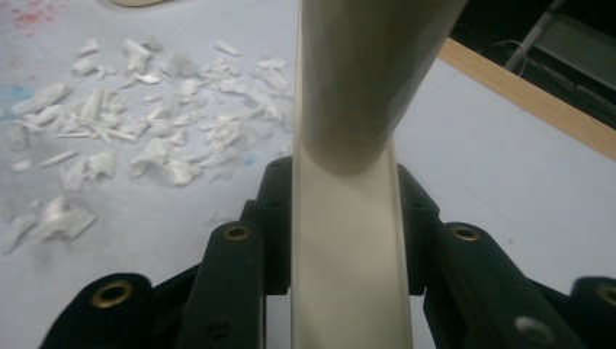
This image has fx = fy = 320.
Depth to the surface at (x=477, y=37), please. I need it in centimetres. Somewhere near 152.8 centimetres.
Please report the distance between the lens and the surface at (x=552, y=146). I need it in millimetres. Around 311 millimetres.
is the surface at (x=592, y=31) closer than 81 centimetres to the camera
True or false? False
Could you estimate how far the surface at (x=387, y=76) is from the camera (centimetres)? Maybe 6.4 centimetres.
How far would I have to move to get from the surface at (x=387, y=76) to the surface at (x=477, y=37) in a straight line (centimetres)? Just about 179.6 centimetres.
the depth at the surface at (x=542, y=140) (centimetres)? The camera is 31.4 centimetres from the surface at (x=542, y=140).
